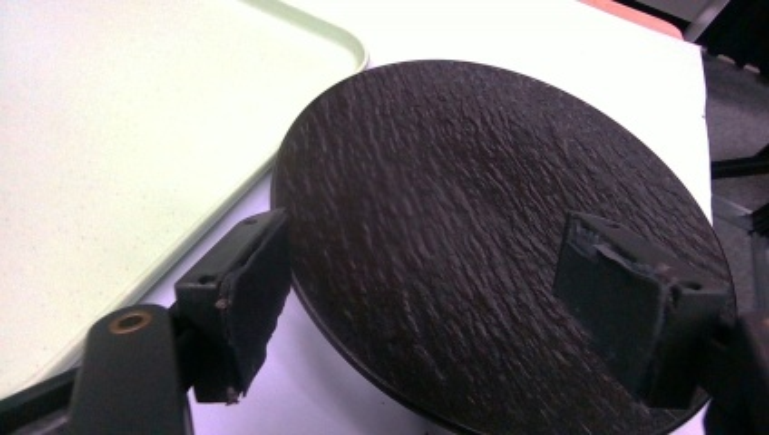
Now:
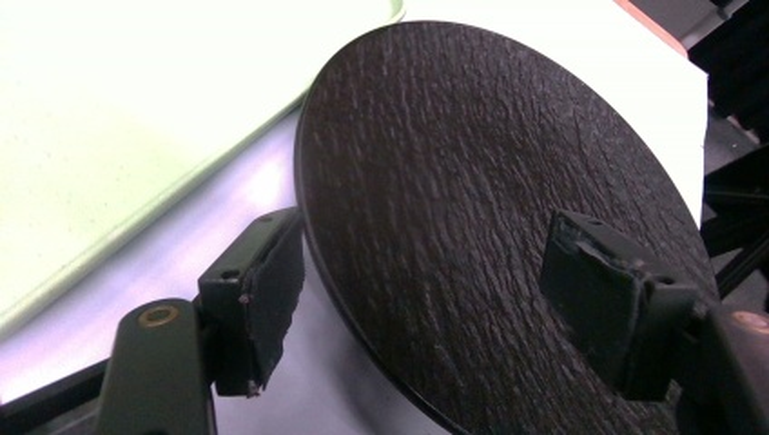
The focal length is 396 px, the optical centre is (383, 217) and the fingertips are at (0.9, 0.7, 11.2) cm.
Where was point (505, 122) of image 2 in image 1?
[475, 136]
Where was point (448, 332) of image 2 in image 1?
[428, 332]
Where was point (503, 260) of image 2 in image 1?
[483, 260]
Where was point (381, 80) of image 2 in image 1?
[348, 124]
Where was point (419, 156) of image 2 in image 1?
[391, 182]
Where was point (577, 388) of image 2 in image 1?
[571, 370]
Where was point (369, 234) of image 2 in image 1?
[345, 257]
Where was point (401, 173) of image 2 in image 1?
[375, 199]
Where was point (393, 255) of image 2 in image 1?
[370, 271]
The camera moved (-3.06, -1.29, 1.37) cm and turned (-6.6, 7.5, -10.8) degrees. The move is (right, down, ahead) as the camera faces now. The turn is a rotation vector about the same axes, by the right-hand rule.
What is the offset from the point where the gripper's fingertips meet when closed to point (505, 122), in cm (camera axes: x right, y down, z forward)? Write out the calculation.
In image 1: (475, 136)
Lens distortion: small
With the camera's turn undone = (475, 136) rotated by (6.6, -7.5, 10.8) degrees = (442, 104)
Shift in x = 442 − 505 = -63 px
Pixels from centre = 442 − 383 = 59 px
Depth = (focal length × move right − pixels from centre × move ahead) ÷ shift = (396 × (-3.06) − 59 × 1.37) ÷ (-63) = (-1211.76 − 80.83) ÷ (-63) = -1292.59 ÷ (-63) = 20.5 cm
Right of the camera = (x − centre x) × depth ÷ focal length = (505 − 383) × 20.5 ÷ 396 = 6.3 cm
Down from the camera = (y − centre y) × depth ÷ focal length = (122 − 217) × 20.5 ÷ 396 = -4.9 cm
From the fingertips = (right, down, depth) − fingertips = (6.3, -4.9, 20.5) − (0.9, 0.7, 11.2) = (5.4, -5.6, 9.3) cm
If I closed now, would that point be between the fingertips? no
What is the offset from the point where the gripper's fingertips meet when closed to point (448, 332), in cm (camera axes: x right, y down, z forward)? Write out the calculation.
In image 1: (428, 332)
Lens distortion: small
With the camera's turn undone = (428, 332) rotated by (6.6, -7.5, 10.8) degrees = (358, 285)
Shift in x = 358 − 448 = -90 px
Pixels from centre = 358 − 383 = -25 px
Depth = (focal length × move right − pixels from centre × move ahead) ÷ shift = (396 × (-3.06) − (-25) × 1.37) ÷ (-90) = (-1211.76 − (-34.25)) ÷ (-90) = -1177.51 ÷ (-90) = 13.1 cm
Right of the camera = (x − centre x) × depth ÷ focal length = (448 − 383) × 13.1 ÷ 396 = 2.2 cm
Down from the camera = (y − centre y) × depth ÷ focal length = (332 − 217) × 13.1 ÷ 396 = 3.8 cm
From the fingertips = (right, down, depth) − fingertips = (2.2, 3.8, 13.1) − (0.9, 0.7, 11.2) = (1.3, 3.1, 1.9) cm
If I closed now, would that point be between the fingertips? no
